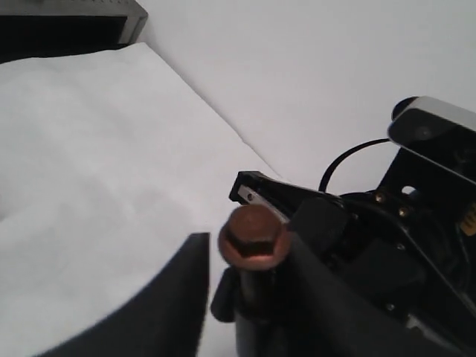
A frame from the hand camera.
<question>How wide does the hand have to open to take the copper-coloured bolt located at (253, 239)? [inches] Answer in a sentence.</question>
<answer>The copper-coloured bolt located at (253, 239) is approximately 0.7 inches in width.</answer>
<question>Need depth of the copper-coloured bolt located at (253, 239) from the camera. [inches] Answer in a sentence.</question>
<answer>In this image, the depth of the copper-coloured bolt located at (253, 239) is roughly 3.6 inches.</answer>
